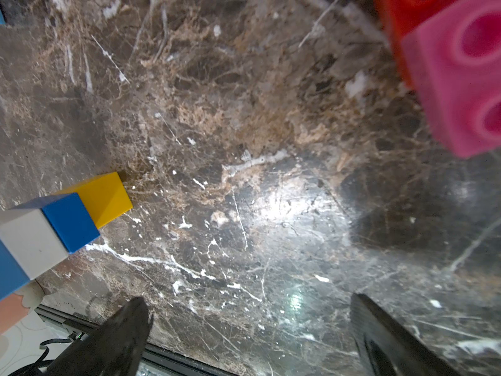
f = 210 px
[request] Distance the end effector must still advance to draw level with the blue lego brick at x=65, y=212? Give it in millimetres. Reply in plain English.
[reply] Something like 47 mm.
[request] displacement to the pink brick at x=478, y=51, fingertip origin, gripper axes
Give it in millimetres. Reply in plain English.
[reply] That's 46 mm to the right, 92 mm up and 12 mm back.
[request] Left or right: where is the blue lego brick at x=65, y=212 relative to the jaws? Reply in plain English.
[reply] Hmm, left.
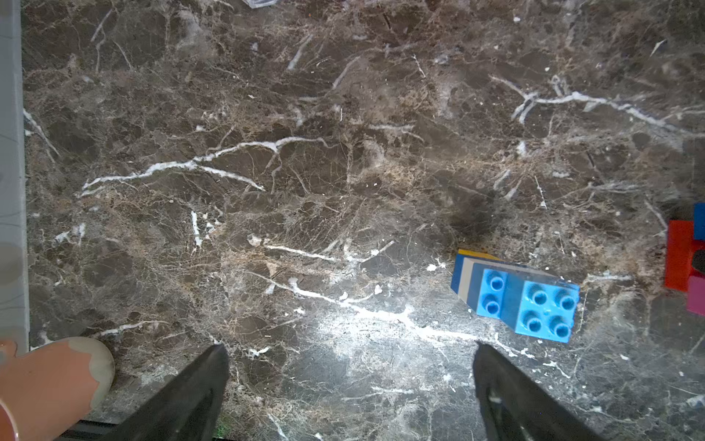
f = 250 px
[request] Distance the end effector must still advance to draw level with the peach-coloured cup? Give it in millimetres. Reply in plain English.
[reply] Something like 90 mm.
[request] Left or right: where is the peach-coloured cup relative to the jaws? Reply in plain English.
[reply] Hmm, left.
